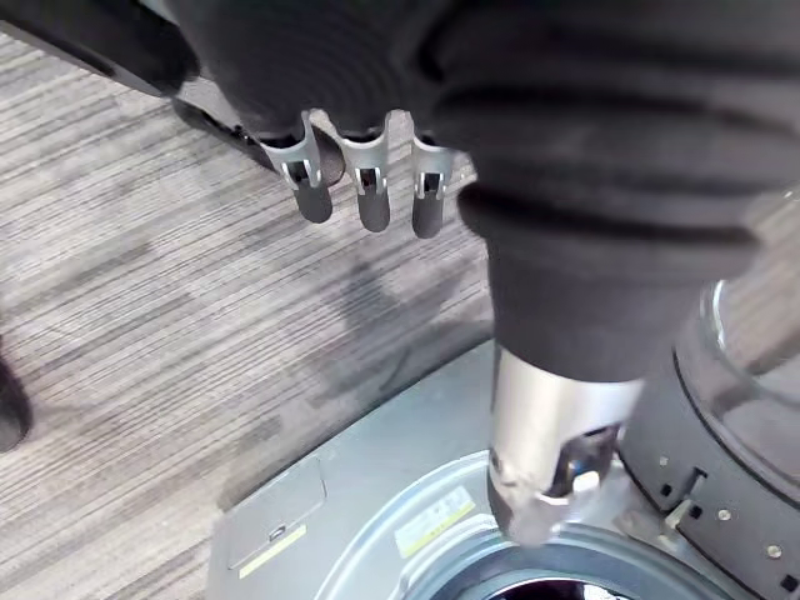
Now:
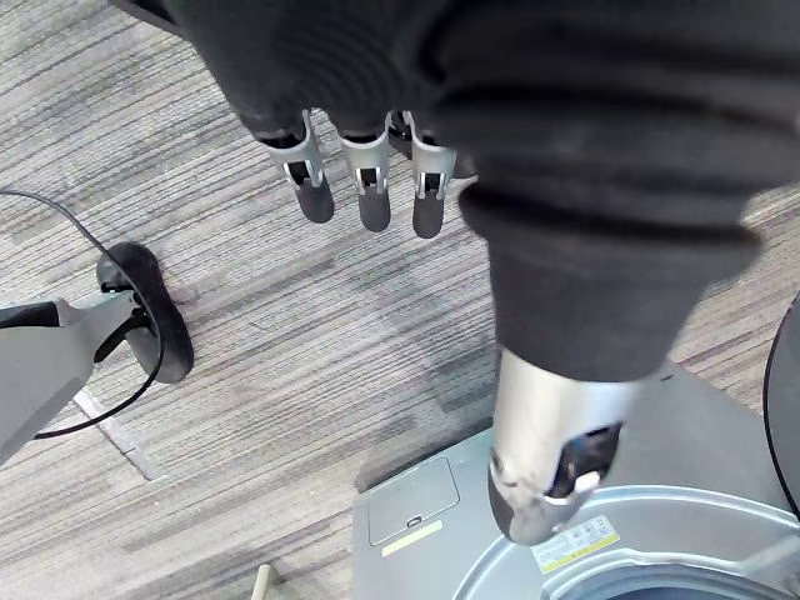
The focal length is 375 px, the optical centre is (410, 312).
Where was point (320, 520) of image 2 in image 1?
[181, 553]
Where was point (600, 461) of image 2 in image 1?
on the gripper
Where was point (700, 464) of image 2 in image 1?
hidden
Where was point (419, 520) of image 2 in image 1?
[282, 530]
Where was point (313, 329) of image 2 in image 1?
[137, 329]
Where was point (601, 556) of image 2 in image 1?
[458, 528]
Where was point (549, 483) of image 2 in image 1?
on the gripper
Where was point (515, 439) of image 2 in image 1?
on the gripper
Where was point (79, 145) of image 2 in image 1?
out of view
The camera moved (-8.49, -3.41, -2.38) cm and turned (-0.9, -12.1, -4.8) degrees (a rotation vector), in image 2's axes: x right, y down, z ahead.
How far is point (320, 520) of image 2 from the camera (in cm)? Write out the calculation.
Match in image 1: (181, 553)
Lens distortion: small
Without the rotation = (181, 553) rotated by (0.9, 12.1, 4.8) degrees = (264, 507)
Shift in x = 264 - 320 = -56 px
Pixels from centre = 264 - 410 = -146 px
Depth = (focal length × move right - pixels from centre × move ahead) / shift = (375 × (-8.49) - (-146) × (-2.38)) / (-56) = (-3183.75 - 347.48) / (-56) = -3531.23 / (-56) = 63.1 cm
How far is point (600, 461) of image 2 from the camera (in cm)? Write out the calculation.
Match in image 1: it moves with the camera, so can't triangulate
Depth by eye ≈ 7.3 cm
